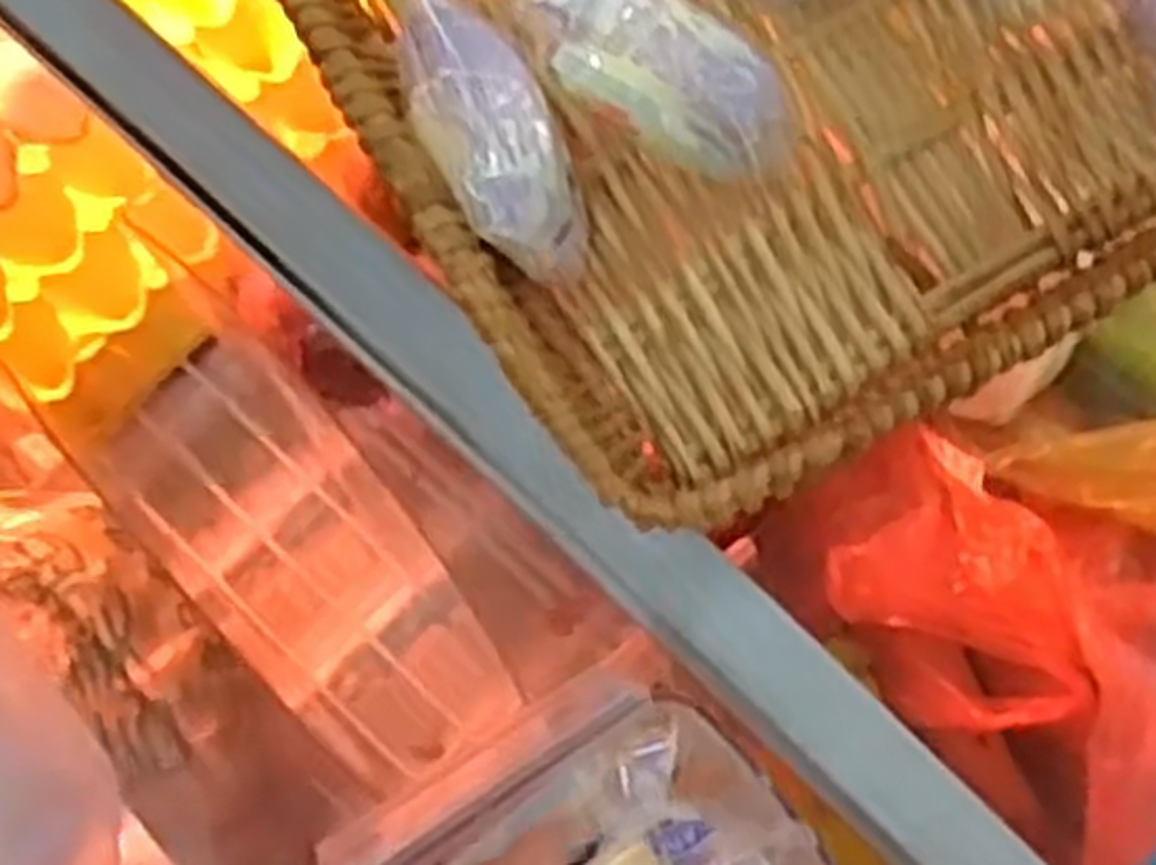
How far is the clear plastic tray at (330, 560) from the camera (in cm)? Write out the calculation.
Opposite edges: (159, 386), (468, 750)
True size ~ 24.5 cm
Size in pixels = sqrt((468 - 159)**2 + (750 - 386)**2) = 477 px
Focal length ~ 1510 px
Distance = focal length * true size / size in pixels = 1510 * 24.5 / 477 = 77.6 cm
